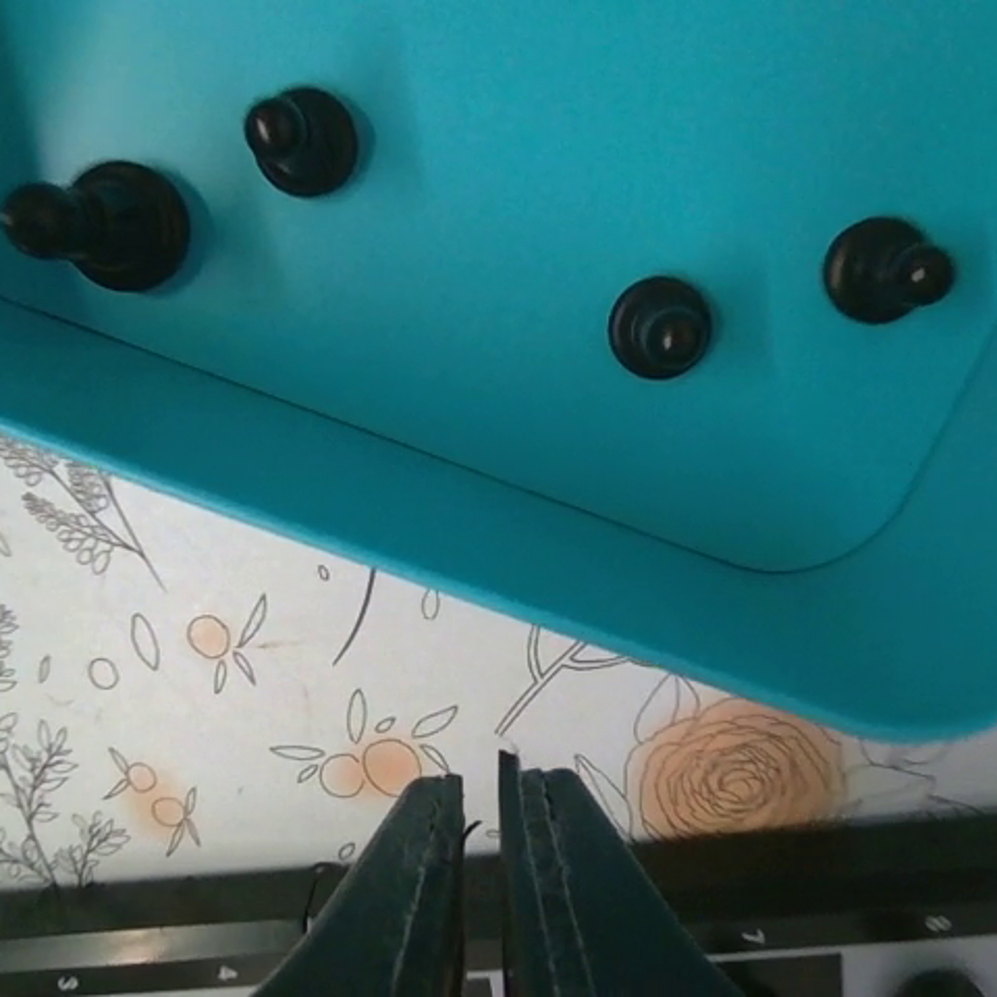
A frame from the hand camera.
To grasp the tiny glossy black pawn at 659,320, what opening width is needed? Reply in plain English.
Around 1.5 centimeters across.
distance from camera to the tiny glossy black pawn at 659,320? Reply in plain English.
The depth is 13.0 centimeters.
